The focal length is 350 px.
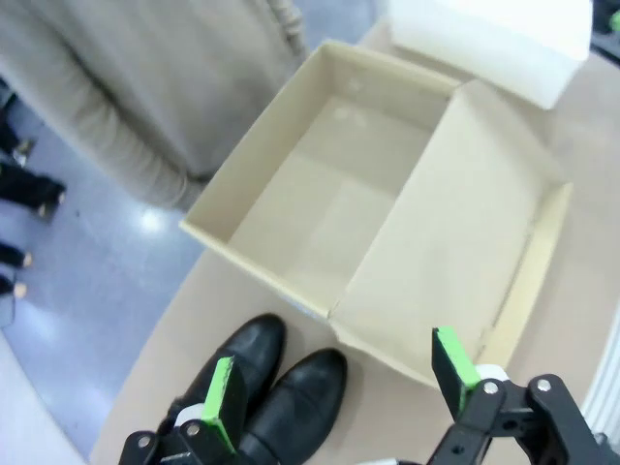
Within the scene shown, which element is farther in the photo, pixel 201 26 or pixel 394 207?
pixel 201 26

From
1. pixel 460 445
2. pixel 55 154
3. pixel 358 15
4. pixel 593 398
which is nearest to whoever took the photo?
pixel 460 445

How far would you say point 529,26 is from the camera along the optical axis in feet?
1.357

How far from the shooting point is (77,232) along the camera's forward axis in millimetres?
1792

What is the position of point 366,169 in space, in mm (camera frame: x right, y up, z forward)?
(82, 103, 513)

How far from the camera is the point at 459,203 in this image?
384 mm

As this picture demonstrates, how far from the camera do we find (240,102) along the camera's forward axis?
556mm

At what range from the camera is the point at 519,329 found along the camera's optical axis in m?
0.361

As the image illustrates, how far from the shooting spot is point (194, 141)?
1.766 ft

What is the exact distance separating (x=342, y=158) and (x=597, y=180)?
429mm

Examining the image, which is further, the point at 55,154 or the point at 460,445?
the point at 55,154

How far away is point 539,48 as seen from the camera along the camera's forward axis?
0.391 m

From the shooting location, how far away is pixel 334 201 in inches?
19.87

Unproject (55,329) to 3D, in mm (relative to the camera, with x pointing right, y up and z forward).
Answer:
(-1482, -528, 1608)

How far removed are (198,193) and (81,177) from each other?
1.889 m

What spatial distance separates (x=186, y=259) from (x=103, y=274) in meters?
0.548

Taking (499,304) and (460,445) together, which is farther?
(499,304)

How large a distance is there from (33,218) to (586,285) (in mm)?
2848

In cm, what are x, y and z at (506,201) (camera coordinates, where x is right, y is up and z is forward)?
(25.5, 4.8, 41.3)

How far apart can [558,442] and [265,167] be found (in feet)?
1.596

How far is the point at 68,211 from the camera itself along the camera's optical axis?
187.2 centimetres

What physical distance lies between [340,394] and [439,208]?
24.6 centimetres

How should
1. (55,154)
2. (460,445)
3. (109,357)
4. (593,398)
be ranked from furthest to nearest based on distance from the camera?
1. (55,154)
2. (109,357)
3. (593,398)
4. (460,445)
